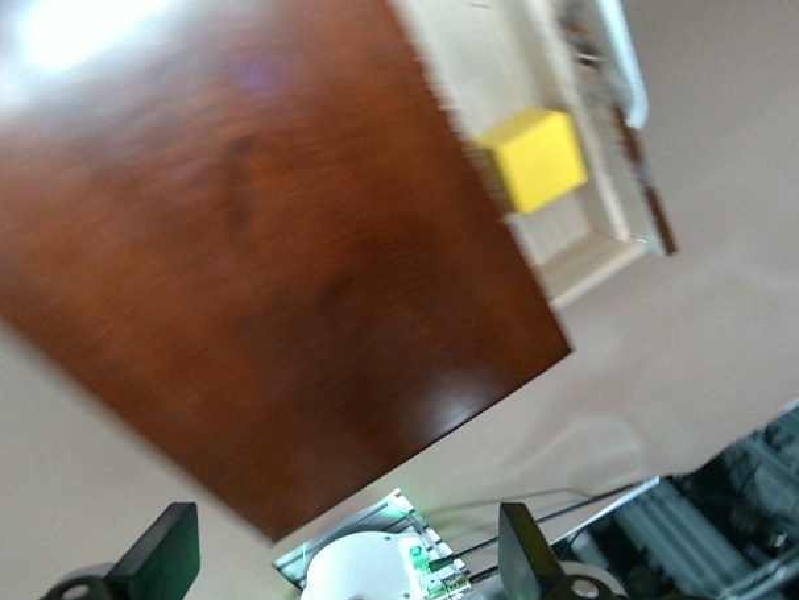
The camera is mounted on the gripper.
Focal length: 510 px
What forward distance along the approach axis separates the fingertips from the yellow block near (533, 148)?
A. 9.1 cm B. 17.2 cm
B

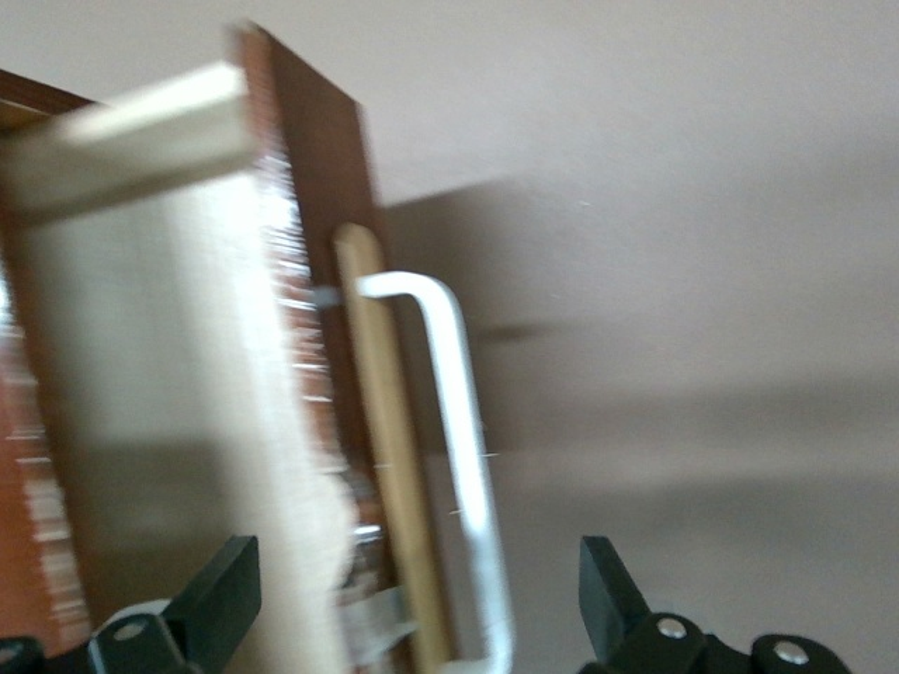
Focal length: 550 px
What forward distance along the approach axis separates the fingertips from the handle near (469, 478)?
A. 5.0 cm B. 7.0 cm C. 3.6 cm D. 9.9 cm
A

